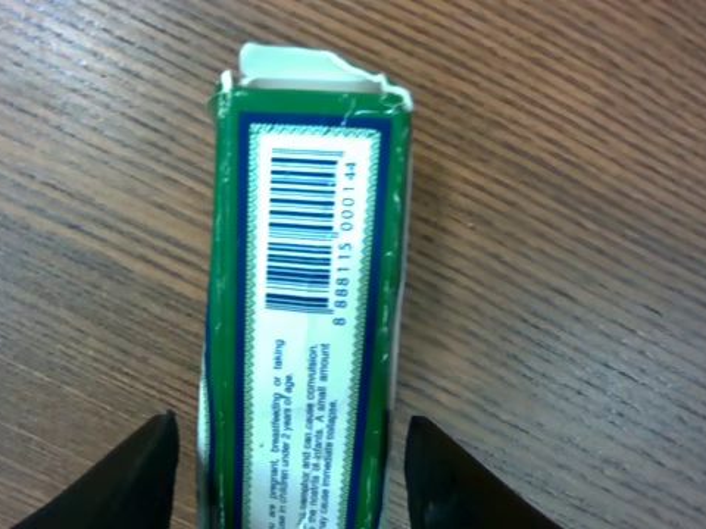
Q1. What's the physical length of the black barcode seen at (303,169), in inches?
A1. 0.9 inches

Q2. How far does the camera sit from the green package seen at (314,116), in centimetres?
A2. 6.5 centimetres

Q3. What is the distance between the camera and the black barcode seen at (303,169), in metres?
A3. 0.067 metres

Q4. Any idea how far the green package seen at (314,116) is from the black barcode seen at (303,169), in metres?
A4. 0.007 metres

